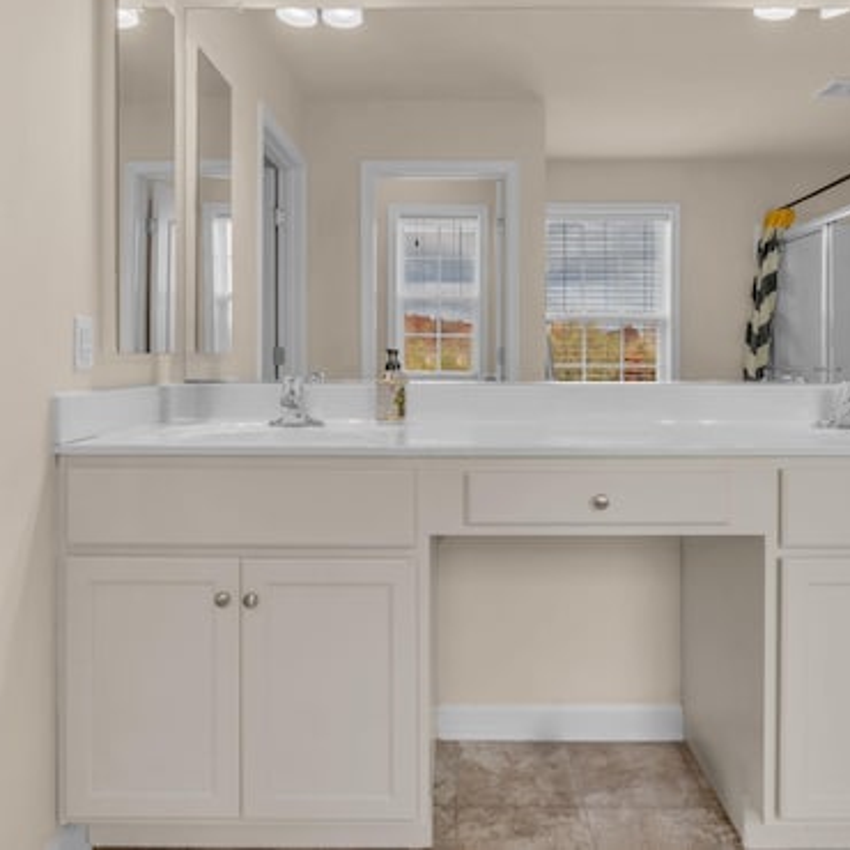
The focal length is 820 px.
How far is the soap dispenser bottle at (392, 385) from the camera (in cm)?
210.7
